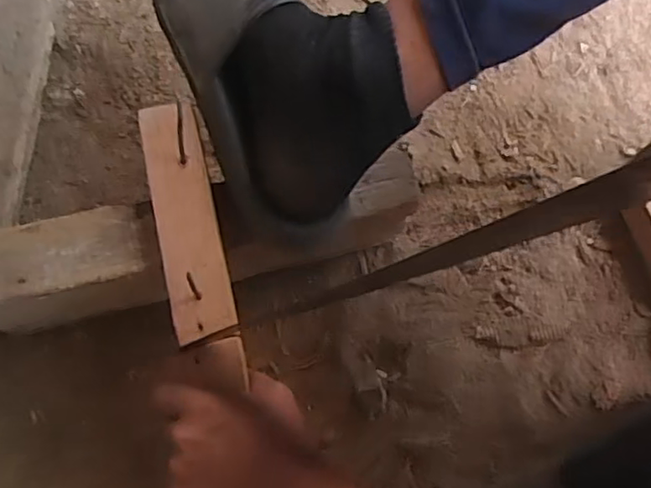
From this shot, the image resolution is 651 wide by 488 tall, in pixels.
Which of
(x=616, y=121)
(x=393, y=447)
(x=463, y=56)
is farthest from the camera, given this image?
(x=616, y=121)

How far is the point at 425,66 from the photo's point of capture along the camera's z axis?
38.0 centimetres

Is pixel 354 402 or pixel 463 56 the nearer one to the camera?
pixel 463 56

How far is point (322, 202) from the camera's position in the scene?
415mm

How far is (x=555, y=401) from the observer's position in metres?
0.528

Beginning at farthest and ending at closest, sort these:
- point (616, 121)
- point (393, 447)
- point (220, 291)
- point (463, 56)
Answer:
point (616, 121), point (393, 447), point (220, 291), point (463, 56)

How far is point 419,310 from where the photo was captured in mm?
555

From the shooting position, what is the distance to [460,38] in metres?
0.366

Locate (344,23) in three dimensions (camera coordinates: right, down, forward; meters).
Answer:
(0.012, -0.143, 0.408)

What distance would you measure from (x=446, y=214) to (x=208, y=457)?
32.1 centimetres

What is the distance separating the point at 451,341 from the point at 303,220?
20.4 cm

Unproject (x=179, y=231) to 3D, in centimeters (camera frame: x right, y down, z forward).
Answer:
(-10.0, -0.9, 42.9)

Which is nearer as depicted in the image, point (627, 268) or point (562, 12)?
point (562, 12)

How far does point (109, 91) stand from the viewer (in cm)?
61.3

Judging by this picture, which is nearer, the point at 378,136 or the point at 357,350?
the point at 378,136

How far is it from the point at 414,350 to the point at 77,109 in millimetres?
392

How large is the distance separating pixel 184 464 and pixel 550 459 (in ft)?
0.975

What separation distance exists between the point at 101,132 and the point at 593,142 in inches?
18.35

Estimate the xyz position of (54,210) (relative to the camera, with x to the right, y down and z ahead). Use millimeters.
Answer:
(-253, -32, 587)

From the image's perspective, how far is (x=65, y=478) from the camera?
51.3cm

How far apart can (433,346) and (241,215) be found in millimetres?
206

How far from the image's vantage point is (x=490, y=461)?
51.2 cm

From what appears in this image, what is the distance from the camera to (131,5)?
63.9 cm
